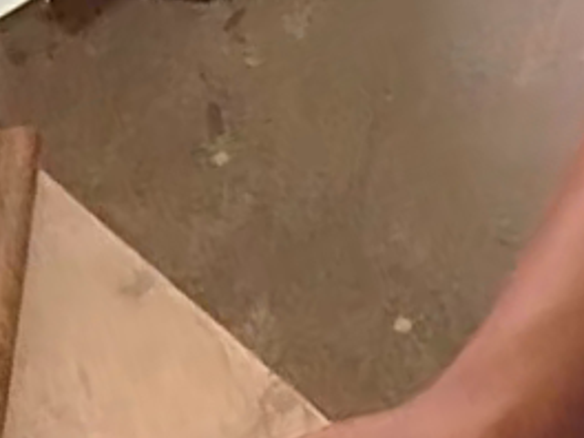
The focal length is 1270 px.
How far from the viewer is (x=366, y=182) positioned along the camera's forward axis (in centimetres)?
177.2

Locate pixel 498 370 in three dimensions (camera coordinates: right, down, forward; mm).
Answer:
(59, 43, 359)

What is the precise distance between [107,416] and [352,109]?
3.810ft

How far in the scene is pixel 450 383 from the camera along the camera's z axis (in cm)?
36.0

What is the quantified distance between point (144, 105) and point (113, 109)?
4.3 centimetres

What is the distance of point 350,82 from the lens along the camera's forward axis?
184.7 cm

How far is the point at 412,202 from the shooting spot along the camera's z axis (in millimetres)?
1758

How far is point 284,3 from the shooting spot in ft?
6.16

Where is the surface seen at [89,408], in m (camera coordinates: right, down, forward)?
(-0.114, 0.107, 0.718)

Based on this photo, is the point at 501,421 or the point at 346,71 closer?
the point at 501,421

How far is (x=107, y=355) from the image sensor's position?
73.6cm

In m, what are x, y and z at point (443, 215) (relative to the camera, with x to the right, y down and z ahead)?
(0.209, -0.004, 1.747)

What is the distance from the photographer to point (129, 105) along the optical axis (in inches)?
69.35

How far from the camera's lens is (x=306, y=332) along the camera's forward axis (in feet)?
5.29

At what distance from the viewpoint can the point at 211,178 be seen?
1.74m

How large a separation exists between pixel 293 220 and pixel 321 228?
4.1cm

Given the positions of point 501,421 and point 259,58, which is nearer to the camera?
point 501,421

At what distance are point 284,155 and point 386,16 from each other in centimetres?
29.1

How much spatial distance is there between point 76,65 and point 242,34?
0.796 ft

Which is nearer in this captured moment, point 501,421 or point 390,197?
point 501,421

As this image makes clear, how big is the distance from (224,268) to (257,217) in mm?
94
